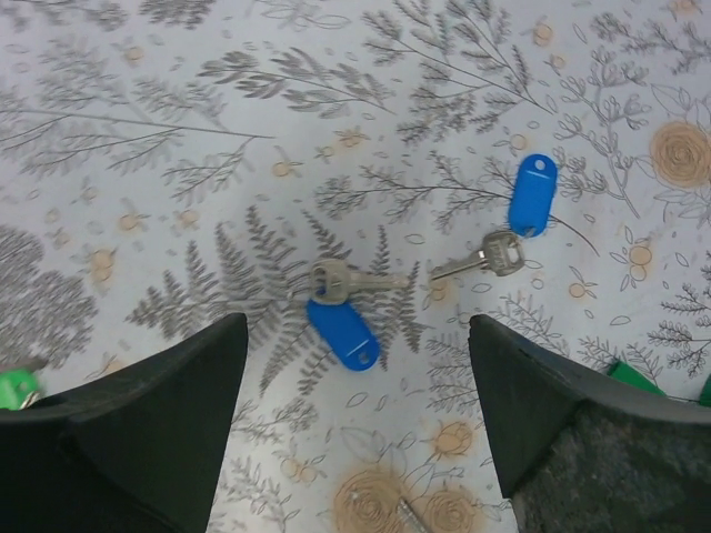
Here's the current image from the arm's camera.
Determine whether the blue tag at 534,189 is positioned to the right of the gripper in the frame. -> Yes.
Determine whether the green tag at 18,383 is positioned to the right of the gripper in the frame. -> No.
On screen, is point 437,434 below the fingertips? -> Yes.
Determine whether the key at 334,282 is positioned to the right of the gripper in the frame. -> No.
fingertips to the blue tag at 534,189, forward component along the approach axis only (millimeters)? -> 108mm.
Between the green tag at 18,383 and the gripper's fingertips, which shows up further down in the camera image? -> The green tag at 18,383.
